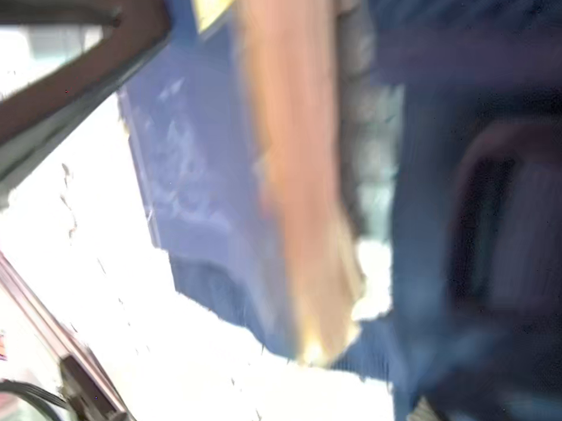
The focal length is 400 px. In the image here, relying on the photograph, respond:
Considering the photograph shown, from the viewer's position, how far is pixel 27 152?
107 mm

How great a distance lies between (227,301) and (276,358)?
31mm

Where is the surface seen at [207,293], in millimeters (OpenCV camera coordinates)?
(-35, 37, 189)

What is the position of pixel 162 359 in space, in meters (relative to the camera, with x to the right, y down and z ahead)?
(-0.072, 0.085, 0.246)

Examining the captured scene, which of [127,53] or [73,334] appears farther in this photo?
[73,334]

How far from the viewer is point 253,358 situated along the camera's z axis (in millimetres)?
183

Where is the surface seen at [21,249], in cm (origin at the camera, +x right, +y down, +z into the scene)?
(-24.4, 3.4, 37.4)

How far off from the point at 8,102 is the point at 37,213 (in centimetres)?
25.1

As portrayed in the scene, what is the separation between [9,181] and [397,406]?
134 millimetres

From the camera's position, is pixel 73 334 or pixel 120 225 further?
pixel 73 334

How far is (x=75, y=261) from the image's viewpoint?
0.291 m

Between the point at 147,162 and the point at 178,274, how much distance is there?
0.057 meters

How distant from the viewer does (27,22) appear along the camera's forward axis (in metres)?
0.124

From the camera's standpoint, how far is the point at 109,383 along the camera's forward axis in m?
0.326

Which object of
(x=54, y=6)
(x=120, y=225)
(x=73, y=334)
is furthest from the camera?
(x=73, y=334)

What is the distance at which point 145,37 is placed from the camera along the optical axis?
12.5 centimetres

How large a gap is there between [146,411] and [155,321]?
3.70 inches

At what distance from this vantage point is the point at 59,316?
0.359 metres

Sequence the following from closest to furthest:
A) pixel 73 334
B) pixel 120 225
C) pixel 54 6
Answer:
pixel 54 6
pixel 120 225
pixel 73 334

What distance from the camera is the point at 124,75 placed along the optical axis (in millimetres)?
121

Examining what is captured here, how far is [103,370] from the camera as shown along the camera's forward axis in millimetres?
324
